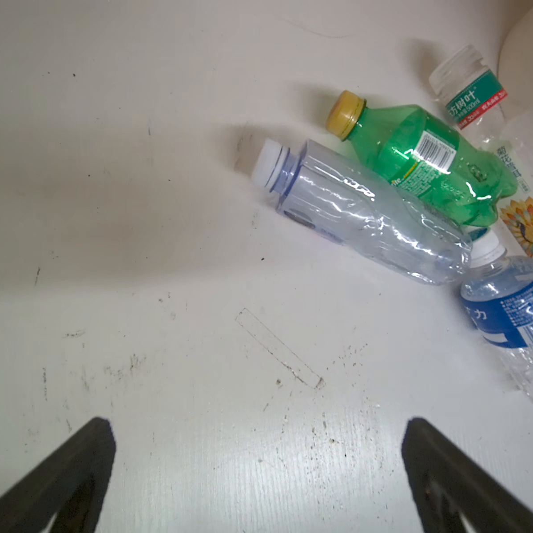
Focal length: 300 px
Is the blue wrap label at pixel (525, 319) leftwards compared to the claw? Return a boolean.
false
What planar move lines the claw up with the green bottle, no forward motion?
11.4 cm right and 6.4 cm up to line up with the green bottle.
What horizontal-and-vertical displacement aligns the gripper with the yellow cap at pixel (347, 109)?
Roughly 7.0 cm right and 8.6 cm up.
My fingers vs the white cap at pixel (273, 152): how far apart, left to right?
Approximately 1.3 cm right.
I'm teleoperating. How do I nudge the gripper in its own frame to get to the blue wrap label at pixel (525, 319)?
In the end effector's own frame, reaching the blue wrap label at pixel (525, 319) takes a move of 20.9 cm right, 5.0 cm down and 12.6 cm forward.
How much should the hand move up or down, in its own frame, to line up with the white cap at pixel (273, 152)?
The up/down offset of the white cap at pixel (273, 152) from the tool axis, in the gripper's frame, is 6.1 cm up.
